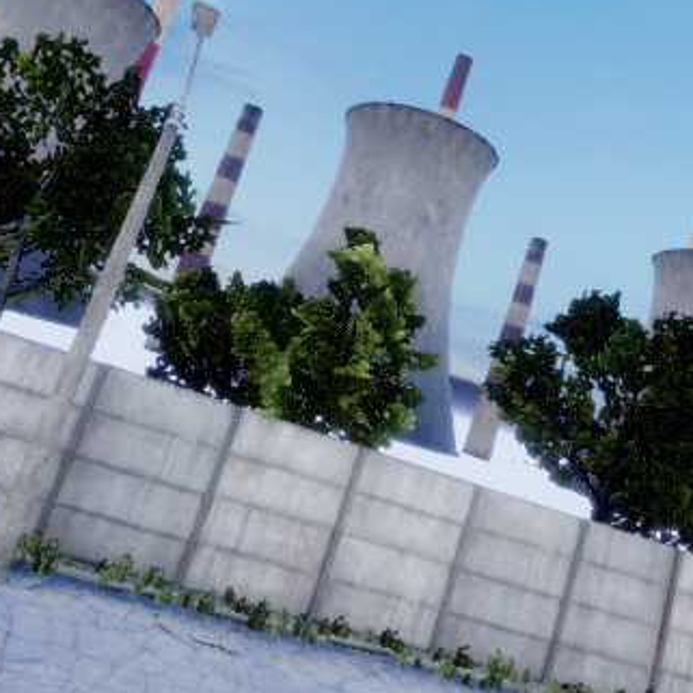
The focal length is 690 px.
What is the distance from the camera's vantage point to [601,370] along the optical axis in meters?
20.5

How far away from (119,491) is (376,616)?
6.15 meters

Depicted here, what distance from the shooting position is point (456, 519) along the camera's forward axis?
1634 cm

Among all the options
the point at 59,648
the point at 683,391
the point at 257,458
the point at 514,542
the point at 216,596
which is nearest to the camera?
the point at 59,648

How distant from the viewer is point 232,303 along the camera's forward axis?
21.5m

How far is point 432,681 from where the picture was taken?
48.6 ft

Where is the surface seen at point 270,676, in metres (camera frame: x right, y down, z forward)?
(-1.25, 5.41, 12.47)

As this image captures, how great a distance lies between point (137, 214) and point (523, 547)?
11405mm

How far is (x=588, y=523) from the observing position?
17.1m

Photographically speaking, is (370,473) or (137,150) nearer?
(370,473)

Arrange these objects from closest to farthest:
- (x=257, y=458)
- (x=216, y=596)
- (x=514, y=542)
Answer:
1. (x=216, y=596)
2. (x=257, y=458)
3. (x=514, y=542)

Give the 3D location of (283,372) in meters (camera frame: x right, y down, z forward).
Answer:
(-1.67, 0.59, 18.90)

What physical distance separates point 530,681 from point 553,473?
622cm

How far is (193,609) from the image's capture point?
1407 cm

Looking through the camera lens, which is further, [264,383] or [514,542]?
[264,383]

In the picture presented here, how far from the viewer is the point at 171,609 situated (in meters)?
13.5

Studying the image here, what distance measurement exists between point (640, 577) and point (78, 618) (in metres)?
12.9

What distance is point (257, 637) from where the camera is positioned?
13.9m

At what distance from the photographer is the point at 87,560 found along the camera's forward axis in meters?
14.4

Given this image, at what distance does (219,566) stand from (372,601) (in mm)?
3444

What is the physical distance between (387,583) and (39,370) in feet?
28.3

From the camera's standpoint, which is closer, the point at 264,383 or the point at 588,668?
the point at 588,668

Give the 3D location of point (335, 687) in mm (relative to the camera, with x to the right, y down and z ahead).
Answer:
(-172, 5797, 12955)
